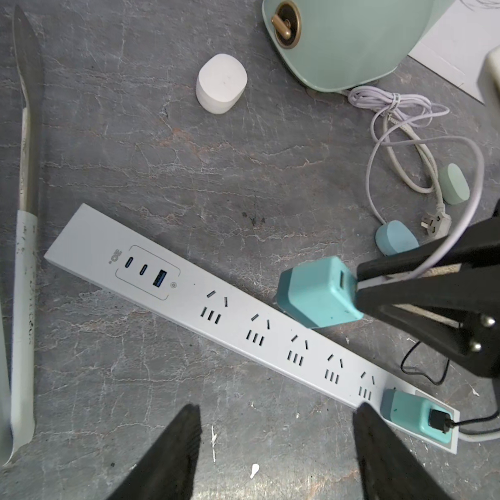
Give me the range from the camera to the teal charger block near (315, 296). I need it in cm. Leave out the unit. 16.7
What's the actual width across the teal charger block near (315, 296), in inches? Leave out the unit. 2.0
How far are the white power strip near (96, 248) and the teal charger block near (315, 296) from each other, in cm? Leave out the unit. 15.7
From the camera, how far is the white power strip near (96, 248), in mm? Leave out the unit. 199
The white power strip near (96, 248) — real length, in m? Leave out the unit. 0.306
